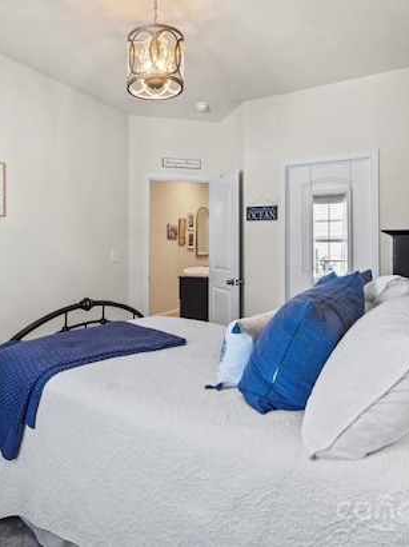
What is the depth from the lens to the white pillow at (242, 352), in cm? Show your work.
Edges: (276, 310), (209, 386)
Actual size across the line of sight ~ 38.0 cm
Apparent size = sqrt((276 - 209)**2 + (386 - 310)**2) = 101 px
Focal length ~ 440 px
Distance from the camera = focal length * actual size / apparent size = 440 * 38.0 / 101 = 165.5 cm
